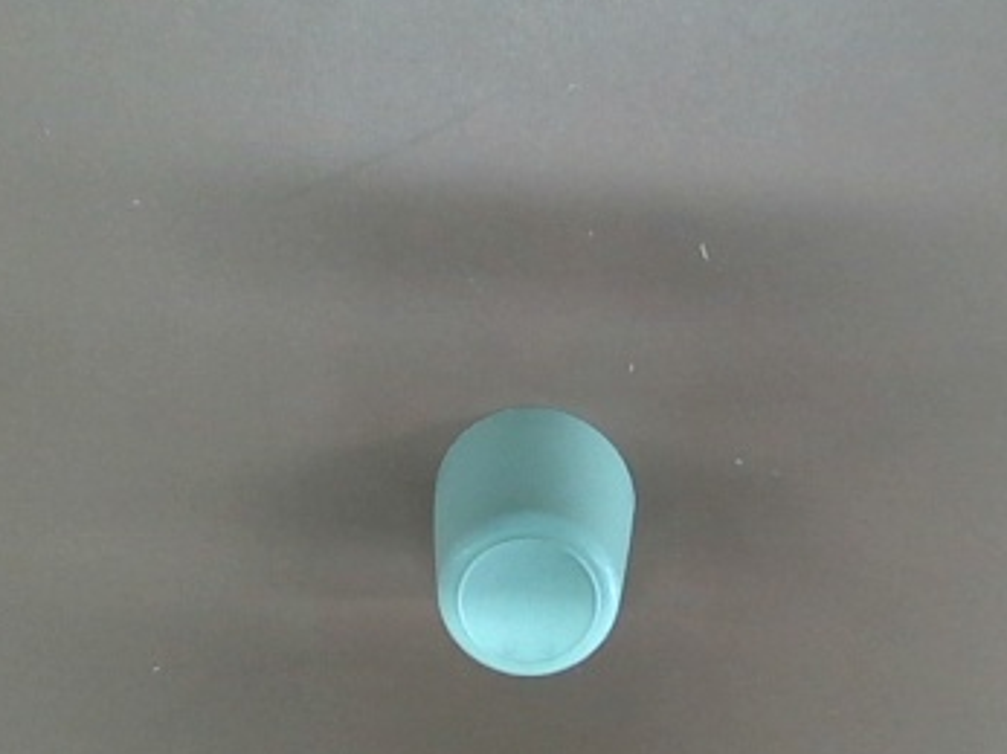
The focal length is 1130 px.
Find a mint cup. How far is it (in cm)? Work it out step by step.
Location: (538, 494)
Endpoints: (436, 542), (628, 542)
Apparent size = 628 - 436 = 192 px
Actual size ≈ 6.3 cm
Distance = focal length · actual size / apparent size = 1130 · 6.3 / 192 = 37.1 cm
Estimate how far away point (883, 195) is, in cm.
38.7
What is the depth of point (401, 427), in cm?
41.3
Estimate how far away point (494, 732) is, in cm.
45.5
